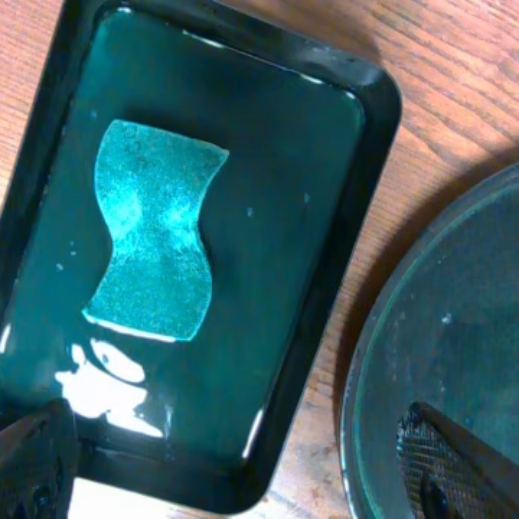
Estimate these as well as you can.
- How far would the fingers have to move in a straight line to touch the green sponge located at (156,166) in millimetres? Reply in plain English.
- Approximately 192 mm.
- How much should the claw move across and up or down to aim at the rectangular tray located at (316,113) in millimetres? Reply in plain English.
- That's 49 mm to the right and 27 mm up.
- Would the gripper still be short of the rectangular tray after advancing 150 mm in the direction it points? Reply YES or NO.
- YES
